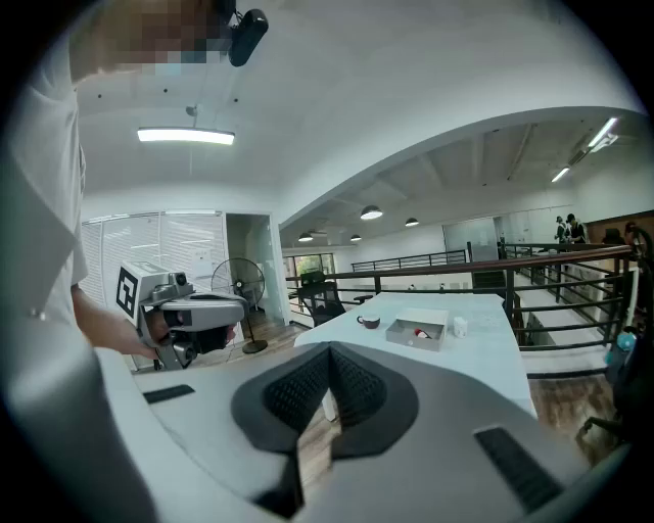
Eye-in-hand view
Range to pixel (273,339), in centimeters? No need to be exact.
Pixel (273,339) sits about 244 cm away.

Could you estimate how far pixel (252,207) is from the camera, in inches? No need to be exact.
That's 110 in.

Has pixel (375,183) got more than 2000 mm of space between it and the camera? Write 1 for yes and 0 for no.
1

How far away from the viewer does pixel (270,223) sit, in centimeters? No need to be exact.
Looks like 303 cm.

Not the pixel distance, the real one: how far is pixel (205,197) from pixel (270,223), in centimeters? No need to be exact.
Straight line: 134 cm.

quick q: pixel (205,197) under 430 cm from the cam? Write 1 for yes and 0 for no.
1

